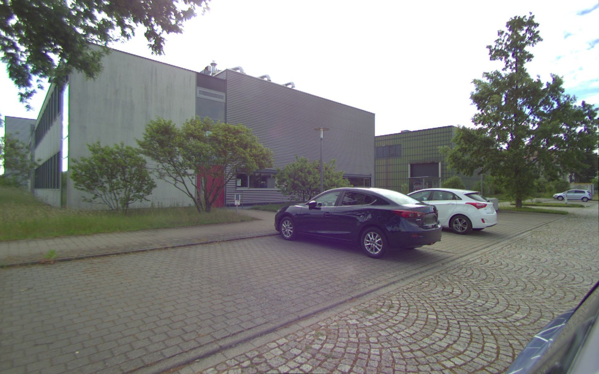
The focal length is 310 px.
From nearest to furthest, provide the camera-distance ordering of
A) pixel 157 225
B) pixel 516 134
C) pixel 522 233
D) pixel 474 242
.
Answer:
pixel 474 242 < pixel 157 225 < pixel 522 233 < pixel 516 134

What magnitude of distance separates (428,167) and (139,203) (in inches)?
1676

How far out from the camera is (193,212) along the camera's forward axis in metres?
11.3

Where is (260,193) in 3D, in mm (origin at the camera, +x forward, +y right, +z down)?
(21436, -2397, 679)

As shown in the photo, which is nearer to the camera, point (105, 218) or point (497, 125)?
point (105, 218)

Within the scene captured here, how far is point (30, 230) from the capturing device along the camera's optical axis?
8.16 meters

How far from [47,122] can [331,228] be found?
78.0ft

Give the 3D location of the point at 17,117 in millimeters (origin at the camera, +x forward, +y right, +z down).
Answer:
(49603, -44490, -10094)

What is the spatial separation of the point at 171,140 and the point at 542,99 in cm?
2499

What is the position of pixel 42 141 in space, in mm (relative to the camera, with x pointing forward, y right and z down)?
(25226, -20629, -3260)

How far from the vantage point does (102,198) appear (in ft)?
49.3

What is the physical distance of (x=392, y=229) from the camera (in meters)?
6.16

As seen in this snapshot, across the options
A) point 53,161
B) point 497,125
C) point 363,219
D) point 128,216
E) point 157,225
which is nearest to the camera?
point 363,219

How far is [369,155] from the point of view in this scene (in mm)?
30338

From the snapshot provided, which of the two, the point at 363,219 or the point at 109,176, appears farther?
the point at 109,176

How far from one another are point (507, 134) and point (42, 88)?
956 inches

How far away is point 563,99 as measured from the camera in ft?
66.4

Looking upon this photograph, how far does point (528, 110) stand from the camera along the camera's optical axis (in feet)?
70.3

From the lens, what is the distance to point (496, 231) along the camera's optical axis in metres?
10.9

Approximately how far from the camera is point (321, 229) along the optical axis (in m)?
7.58

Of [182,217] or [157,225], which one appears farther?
[182,217]

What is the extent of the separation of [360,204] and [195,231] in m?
5.07

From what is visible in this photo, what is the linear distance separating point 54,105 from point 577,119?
106 ft
